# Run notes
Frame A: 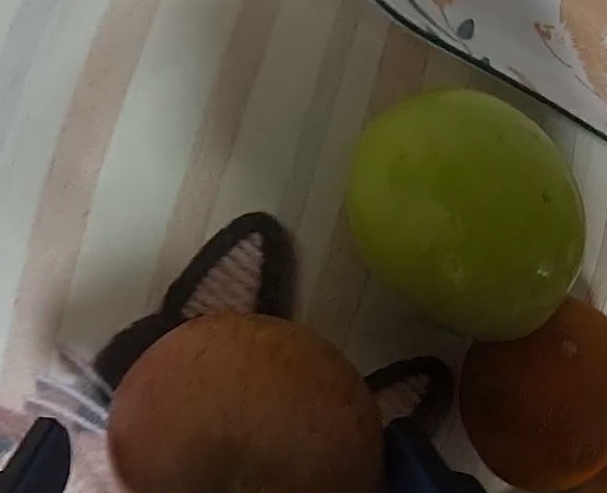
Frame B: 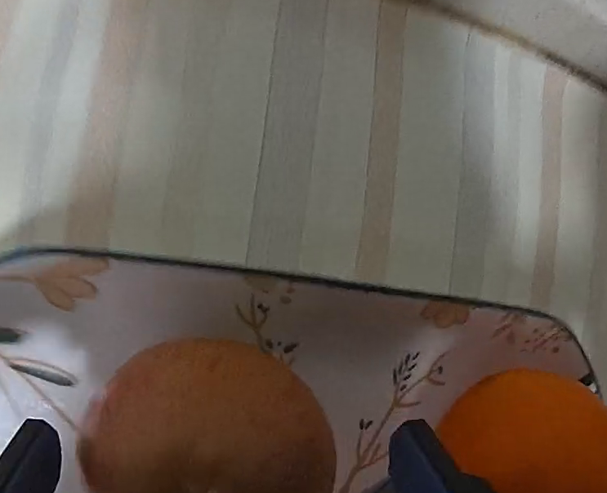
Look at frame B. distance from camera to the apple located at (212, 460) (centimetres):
9
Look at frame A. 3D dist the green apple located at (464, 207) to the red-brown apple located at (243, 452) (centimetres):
6
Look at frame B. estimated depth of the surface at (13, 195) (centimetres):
14
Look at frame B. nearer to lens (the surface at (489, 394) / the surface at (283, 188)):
surface at (489, 394)
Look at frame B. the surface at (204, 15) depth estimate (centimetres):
16
